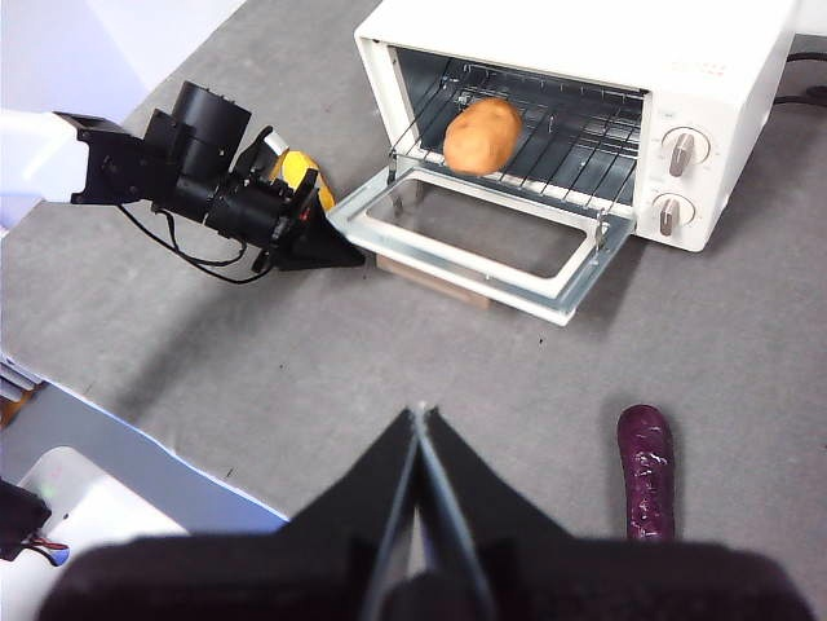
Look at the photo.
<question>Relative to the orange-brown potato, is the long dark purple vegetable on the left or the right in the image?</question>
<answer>right</answer>
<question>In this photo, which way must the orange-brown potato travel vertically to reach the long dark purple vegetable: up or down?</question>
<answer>down</answer>
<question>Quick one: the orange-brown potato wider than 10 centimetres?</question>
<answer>No.</answer>
